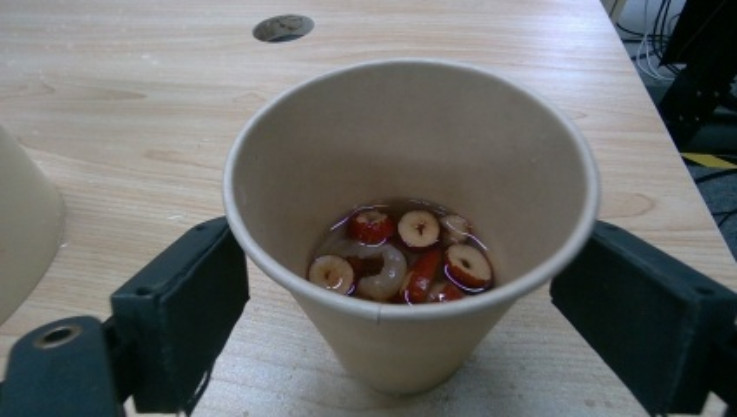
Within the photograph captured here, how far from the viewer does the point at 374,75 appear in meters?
0.099

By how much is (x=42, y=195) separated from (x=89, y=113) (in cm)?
9.5

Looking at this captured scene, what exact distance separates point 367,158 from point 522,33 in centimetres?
22.3

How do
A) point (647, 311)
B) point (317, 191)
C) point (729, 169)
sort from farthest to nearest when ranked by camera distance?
point (729, 169) > point (317, 191) > point (647, 311)

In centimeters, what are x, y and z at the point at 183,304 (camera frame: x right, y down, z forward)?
(-3.3, 1.7, 6.7)

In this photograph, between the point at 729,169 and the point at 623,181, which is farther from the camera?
the point at 729,169

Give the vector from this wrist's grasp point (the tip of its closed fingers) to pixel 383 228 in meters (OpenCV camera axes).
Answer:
(-0.004, 0.000, 0.014)

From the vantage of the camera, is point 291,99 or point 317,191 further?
point 317,191

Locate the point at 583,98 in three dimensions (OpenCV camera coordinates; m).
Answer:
(0.128, -0.065, 0.223)

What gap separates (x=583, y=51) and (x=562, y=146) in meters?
0.225

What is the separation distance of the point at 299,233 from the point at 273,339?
0.050m

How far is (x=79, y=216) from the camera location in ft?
0.603

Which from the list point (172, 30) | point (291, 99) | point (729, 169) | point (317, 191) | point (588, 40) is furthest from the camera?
point (729, 169)

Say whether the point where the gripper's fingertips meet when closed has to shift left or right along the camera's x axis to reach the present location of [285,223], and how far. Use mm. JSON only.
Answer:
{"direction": "left", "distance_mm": 31}

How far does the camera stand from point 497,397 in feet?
0.401

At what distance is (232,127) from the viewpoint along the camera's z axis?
0.223 m

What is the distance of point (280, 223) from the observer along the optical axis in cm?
9.9

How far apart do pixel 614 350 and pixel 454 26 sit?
27.1 cm

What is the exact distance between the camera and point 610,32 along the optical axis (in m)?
0.271

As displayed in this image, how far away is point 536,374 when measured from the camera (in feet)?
0.414

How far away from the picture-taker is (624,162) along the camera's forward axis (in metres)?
0.188

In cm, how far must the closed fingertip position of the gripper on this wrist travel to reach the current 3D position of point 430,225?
2.0

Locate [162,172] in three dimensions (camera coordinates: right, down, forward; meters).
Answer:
(-0.109, -0.019, 0.201)

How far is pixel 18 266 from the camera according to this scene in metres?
0.151

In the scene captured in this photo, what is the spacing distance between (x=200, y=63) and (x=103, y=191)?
128mm

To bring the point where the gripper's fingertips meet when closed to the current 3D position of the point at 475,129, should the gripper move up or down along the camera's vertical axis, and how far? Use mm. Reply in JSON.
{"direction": "up", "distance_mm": 28}

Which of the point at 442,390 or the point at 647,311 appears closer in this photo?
the point at 647,311
